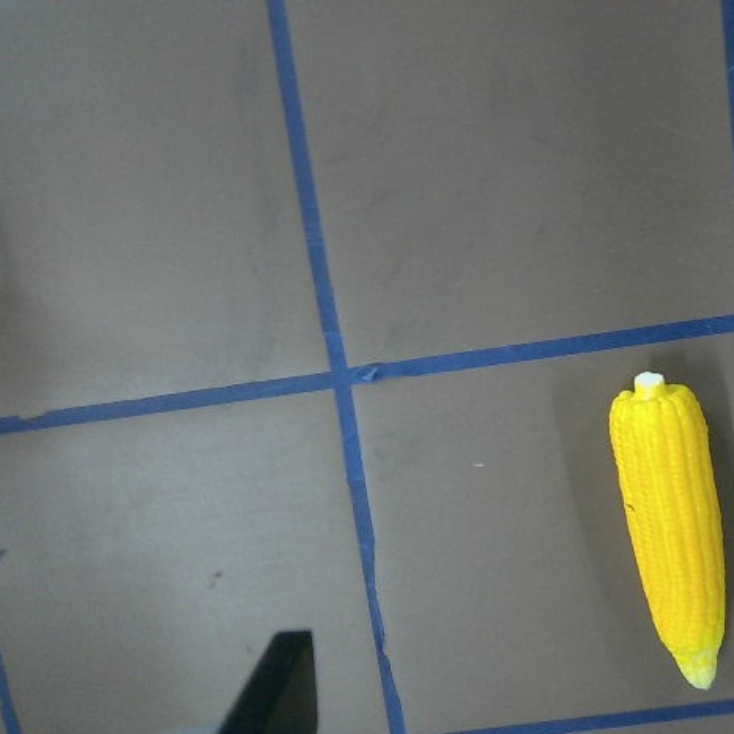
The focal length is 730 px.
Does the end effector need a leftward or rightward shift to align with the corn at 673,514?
right

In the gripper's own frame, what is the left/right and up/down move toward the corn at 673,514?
right 8.7 cm and down 3.4 cm

